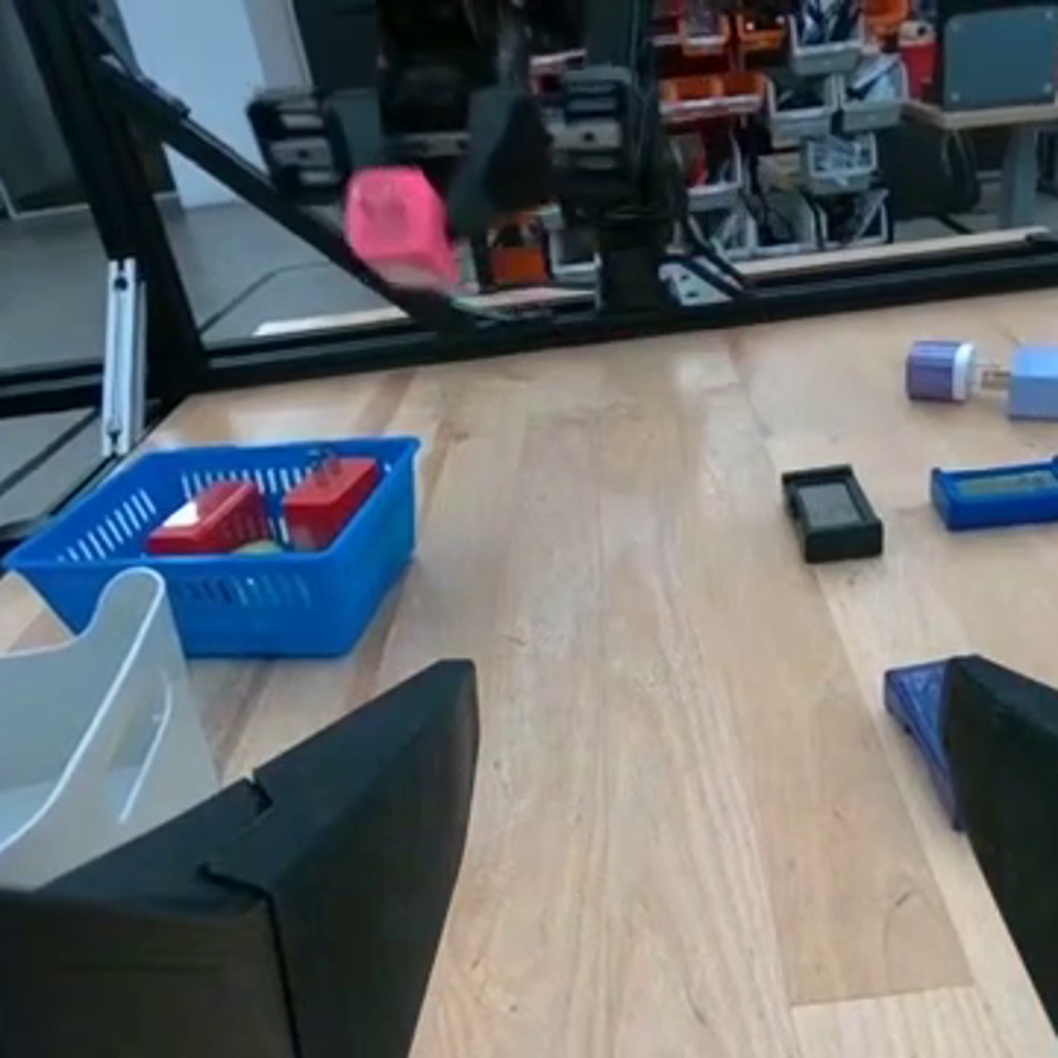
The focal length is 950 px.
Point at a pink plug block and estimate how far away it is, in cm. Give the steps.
Pixel: (392, 207)
Edges: (402, 168), (402, 286)
Size in the image = 286 − 168 = 118 px
Physical size ≈ 4.7 cm
Depth = focal length × physical size ÷ size in the image = 950 × 4.7 ÷ 118 = 37.8 cm
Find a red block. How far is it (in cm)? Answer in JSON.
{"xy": [333, 489], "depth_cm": 40.8}
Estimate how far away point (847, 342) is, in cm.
65.6
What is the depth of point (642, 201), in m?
0.687
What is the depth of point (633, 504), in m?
0.486
